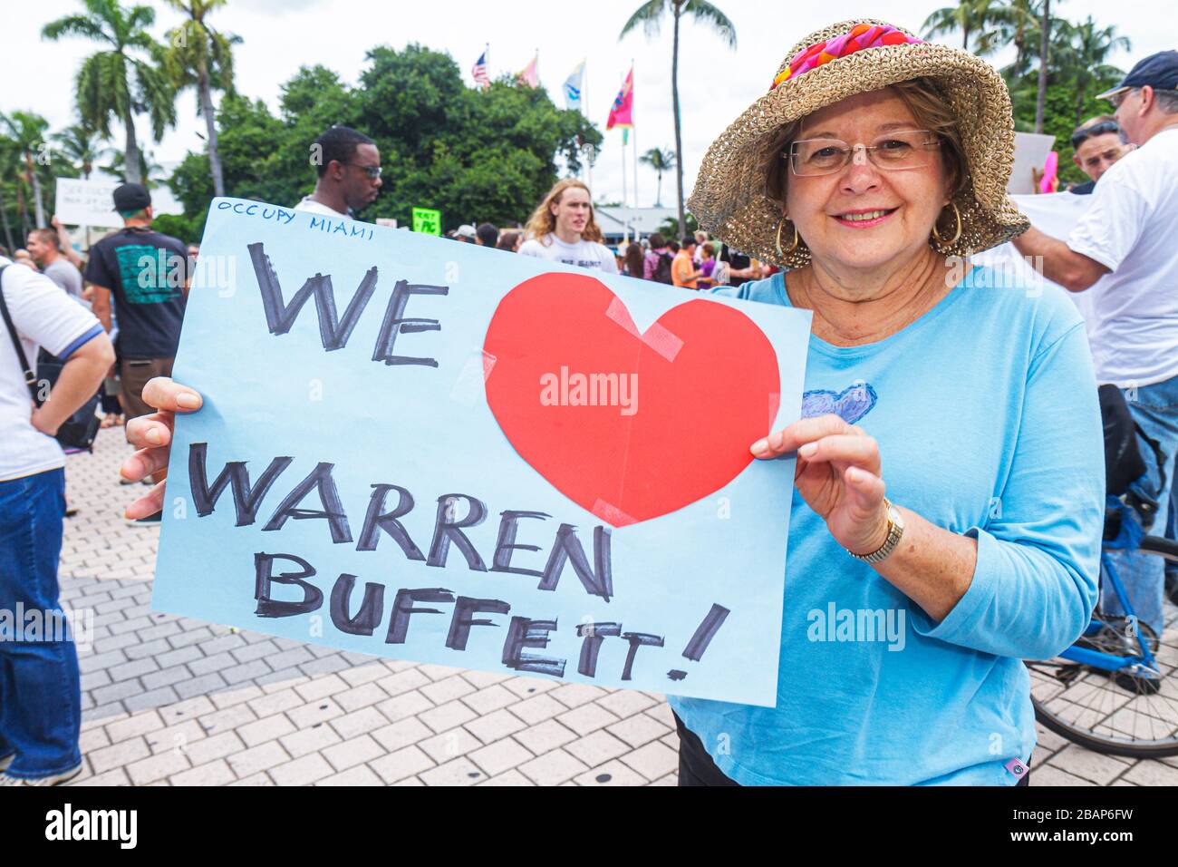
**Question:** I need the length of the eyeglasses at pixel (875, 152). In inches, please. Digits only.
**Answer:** 5.4

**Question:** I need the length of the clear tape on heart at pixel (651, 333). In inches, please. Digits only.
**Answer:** 2.7

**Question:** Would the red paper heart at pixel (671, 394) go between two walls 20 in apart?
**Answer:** Yes

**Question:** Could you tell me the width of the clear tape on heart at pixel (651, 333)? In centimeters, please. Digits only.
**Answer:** 1.9

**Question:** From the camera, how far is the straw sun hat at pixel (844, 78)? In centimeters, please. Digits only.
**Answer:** 84.1

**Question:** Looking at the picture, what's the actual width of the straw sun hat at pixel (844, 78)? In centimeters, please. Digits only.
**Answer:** 27.3

